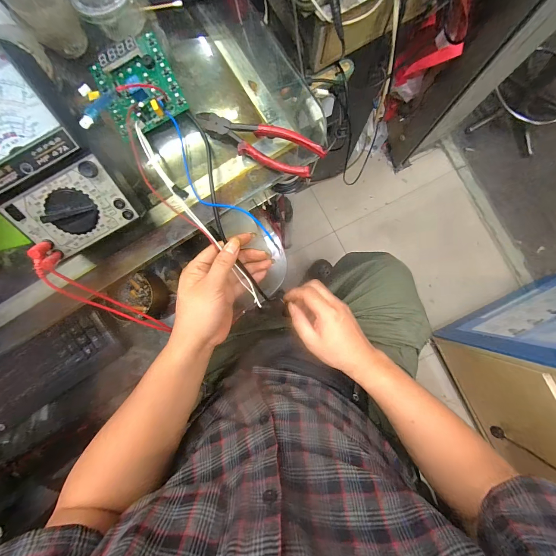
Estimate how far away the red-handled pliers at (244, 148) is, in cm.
31.6
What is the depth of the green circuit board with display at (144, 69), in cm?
32.8
